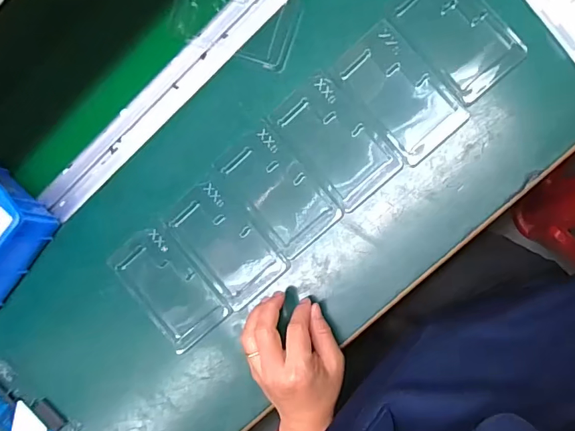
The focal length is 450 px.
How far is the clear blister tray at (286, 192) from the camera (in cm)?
45.7
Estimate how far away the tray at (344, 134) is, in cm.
44.9
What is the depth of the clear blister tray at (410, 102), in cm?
43.9
